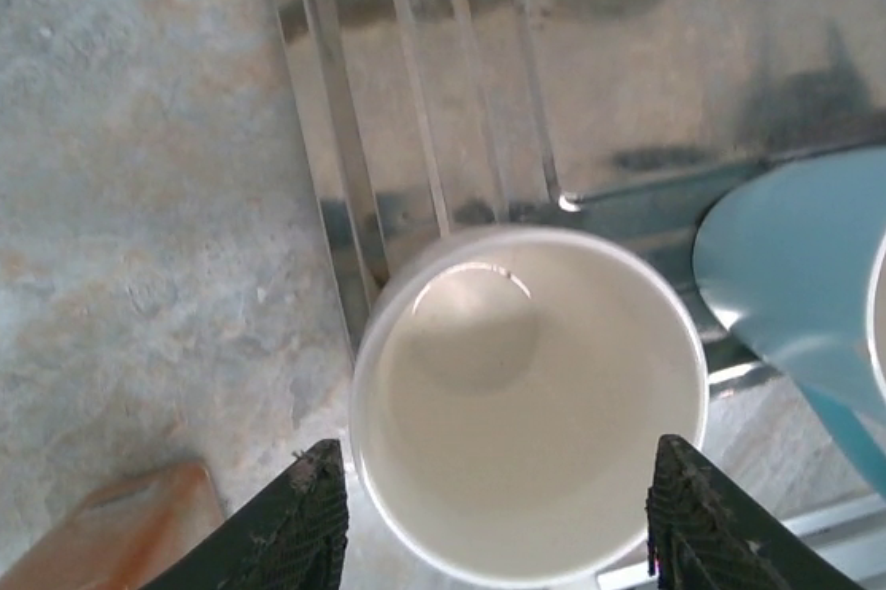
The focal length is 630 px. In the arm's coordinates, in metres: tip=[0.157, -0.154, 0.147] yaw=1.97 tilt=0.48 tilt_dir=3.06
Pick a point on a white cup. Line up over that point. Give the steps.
White cup: pixel (524, 404)
Spot straight below the gripper: (409, 326)
Offset right in the picture ≈ 0.036 m
Offset up in the picture ≈ -0.024 m
Picture right, in the arm's axes = (cos(yaw), sin(yaw)) = (cos(1.97), sin(1.97)) = (-0.389, 0.921)
Picture up, in the arm's axes = (-sin(yaw), cos(yaw)) = (-0.921, -0.389)
Move = offset right · picture right + offset up · picture up = 0.036 · (-0.389, 0.921) + (-0.024) · (-0.921, -0.389) = (0.008, 0.042) m
Goal = tip + move = (0.157, -0.154) + (0.008, 0.042) = (0.165, -0.112) m
Distance to move = √(0.008² + 0.042²) = 0.043 m
Lined up before the move (within 0.02 m)? 0.043 ≥ 0.02, so no
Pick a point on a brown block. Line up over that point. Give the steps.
Brown block: pixel (102, 557)
Spot straight below the gripper: (409, 326)
Offset right in the picture ≈ -0.084 m
Offset up in the picture ≈ -0.046 m
Picture right, in the arm's axes = (cos(yaw), sin(yaw)) = (cos(1.97), sin(1.97)) = (-0.389, 0.921)
Picture up, in the arm's axes = (-sin(yaw), cos(yaw)) = (-0.921, -0.389)
Move = offset right · picture right + offset up · picture up = -0.084 · (-0.389, 0.921) + (-0.046) · (-0.921, -0.389) = (0.075, -0.059) m
Goal = tip + move = (0.157, -0.154) + (0.075, -0.059) = (0.232, -0.213) m
Distance to move = √(0.075² + (-0.059)²) = 0.095 m
Lined up before the move (within 0.02 m)? 0.095 ≥ 0.02, so no
